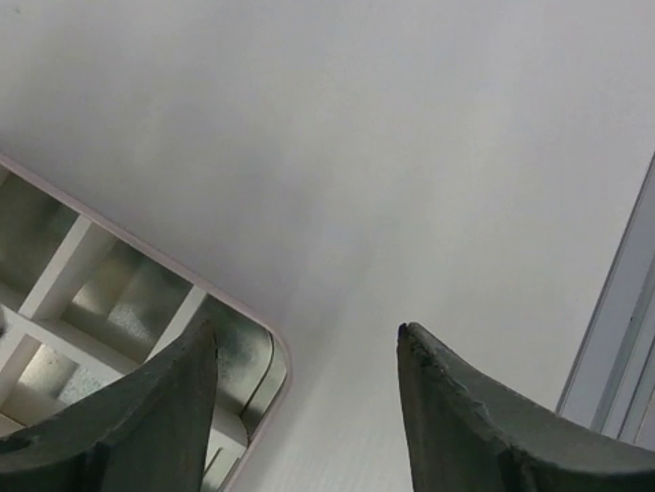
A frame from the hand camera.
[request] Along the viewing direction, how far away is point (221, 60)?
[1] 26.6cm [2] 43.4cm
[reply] 1
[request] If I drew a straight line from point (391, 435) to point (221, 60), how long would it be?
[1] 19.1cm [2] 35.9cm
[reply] 1
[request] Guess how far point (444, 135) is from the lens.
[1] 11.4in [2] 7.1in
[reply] 1
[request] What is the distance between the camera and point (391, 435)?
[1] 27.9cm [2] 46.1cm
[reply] 1
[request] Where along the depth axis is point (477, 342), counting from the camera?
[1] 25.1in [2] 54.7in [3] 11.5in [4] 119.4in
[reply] 3
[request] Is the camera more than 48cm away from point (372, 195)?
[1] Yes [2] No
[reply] 2
